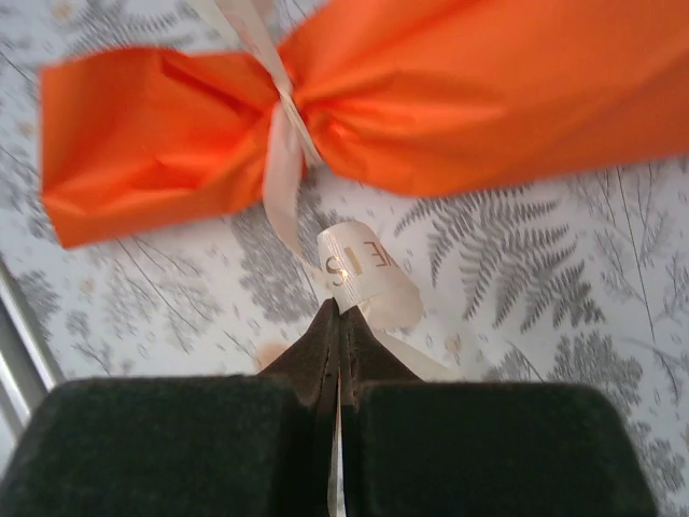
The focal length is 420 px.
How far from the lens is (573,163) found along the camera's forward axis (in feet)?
0.807

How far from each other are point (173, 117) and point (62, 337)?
0.181m

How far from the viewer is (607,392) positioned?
0.878 feet

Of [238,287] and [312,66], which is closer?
[312,66]

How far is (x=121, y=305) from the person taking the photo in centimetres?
30.0

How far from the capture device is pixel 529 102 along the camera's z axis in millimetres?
212

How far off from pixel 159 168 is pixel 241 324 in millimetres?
114

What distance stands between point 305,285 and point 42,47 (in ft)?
0.913

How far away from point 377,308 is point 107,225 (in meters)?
0.205

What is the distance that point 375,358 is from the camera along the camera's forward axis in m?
0.092

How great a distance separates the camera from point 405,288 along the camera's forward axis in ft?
0.452

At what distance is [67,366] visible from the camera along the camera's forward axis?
0.299 meters

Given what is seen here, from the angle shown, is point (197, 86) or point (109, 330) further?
point (109, 330)

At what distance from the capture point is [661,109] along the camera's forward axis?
0.701 feet

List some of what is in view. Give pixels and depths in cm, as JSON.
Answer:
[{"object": "ribbon", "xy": [282, 162], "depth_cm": 25.0}]

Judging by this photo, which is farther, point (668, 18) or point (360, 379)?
point (668, 18)

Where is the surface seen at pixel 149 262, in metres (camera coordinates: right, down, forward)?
(-0.141, 0.004, 0.301)

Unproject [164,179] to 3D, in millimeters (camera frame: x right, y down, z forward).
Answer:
(-111, -47, 256)
